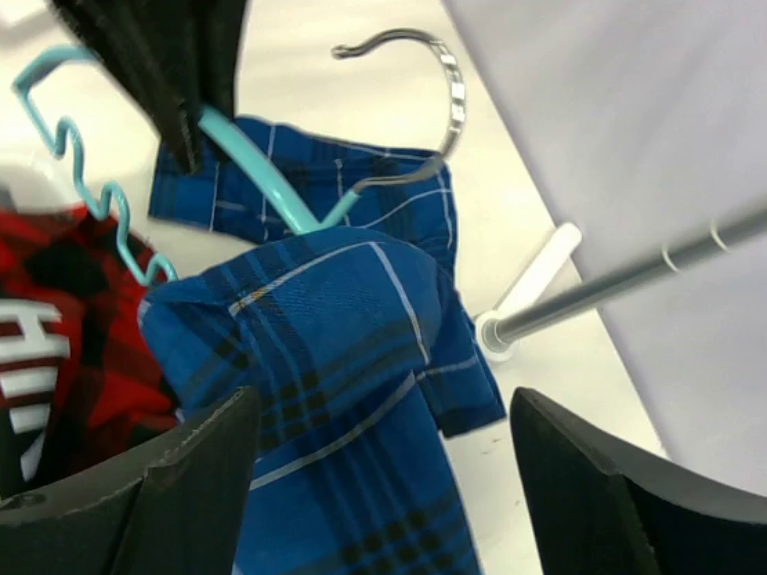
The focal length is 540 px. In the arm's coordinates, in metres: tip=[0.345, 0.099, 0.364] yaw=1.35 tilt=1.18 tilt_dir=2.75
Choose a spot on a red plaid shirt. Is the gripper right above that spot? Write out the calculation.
Red plaid shirt: at (55, 386)
Where the gripper would land: (329, 422)
Offset right in the image: about -0.102 m
Offset up in the image: about 0.019 m
Image right, in the arm's axes = (cos(yaw), sin(yaw)) = (cos(1.35), sin(1.35)) = (0.219, 0.976)
Image up, in the arm's axes = (-sin(yaw), cos(yaw)) = (-0.976, 0.219)
Move = offset right * image right + offset up * image up = -0.102 * (0.219, 0.976) + 0.019 * (-0.976, 0.219) = (-0.041, -0.095) m
New position = tip + move = (0.345, 0.099) + (-0.041, -0.095) = (0.304, 0.004) m
Distance to move = sqrt((-0.041)^2 + (-0.095)^2) = 0.103 m
Lined up (within 0.02 m)? 0.103 >= 0.02, so no
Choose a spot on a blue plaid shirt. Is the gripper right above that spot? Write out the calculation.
Blue plaid shirt: at (340, 321)
Where the gripper would land: (329, 422)
Offset right in the image: about -0.001 m
Offset up in the image: about 0.036 m
Image right, in the arm's axes = (cos(yaw), sin(yaw)) = (cos(1.35), sin(1.35)) = (0.219, 0.976)
Image up, in the arm's axes = (-sin(yaw), cos(yaw)) = (-0.976, 0.219)
Move = offset right * image right + offset up * image up = -0.001 * (0.219, 0.976) + 0.036 * (-0.976, 0.219) = (-0.035, 0.007) m
New position = tip + move = (0.345, 0.099) + (-0.035, 0.007) = (0.310, 0.106) m
Distance to move = sqrt((-0.035)^2 + 0.007^2) = 0.036 m
Lined up (within 0.02 m)? 0.036 >= 0.02, so no
